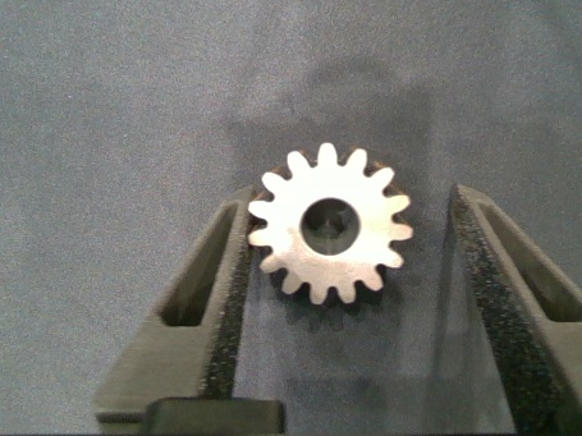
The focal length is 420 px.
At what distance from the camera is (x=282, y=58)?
123mm

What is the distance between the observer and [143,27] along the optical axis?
4.90 inches

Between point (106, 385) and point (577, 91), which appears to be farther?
point (577, 91)

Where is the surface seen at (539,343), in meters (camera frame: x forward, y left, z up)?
(0.072, -0.045, -0.023)

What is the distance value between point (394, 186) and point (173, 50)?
78mm

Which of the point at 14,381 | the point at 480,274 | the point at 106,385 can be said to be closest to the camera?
the point at 106,385

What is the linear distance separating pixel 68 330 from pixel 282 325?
0.239 feet

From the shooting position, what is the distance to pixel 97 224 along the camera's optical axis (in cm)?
13.7

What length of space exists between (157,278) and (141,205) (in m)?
0.025

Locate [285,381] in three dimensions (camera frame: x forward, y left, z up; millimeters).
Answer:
(144, 2, -57)

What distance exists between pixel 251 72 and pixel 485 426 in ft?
0.471

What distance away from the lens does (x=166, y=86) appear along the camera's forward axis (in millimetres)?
127

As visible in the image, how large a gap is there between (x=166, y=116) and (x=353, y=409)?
0.381 ft

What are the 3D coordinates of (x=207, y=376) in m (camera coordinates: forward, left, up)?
(0.070, 0.014, -0.027)

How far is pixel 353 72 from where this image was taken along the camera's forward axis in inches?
4.83

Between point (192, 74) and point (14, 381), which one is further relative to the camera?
point (14, 381)

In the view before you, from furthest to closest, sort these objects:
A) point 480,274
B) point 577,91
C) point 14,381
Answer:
point 14,381 > point 577,91 > point 480,274

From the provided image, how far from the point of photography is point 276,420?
6.0 centimetres

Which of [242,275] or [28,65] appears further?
[28,65]

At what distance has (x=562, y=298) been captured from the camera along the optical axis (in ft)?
0.267

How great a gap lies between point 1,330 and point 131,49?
104 millimetres

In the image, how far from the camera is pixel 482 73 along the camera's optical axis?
120 mm

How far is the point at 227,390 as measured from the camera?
79mm
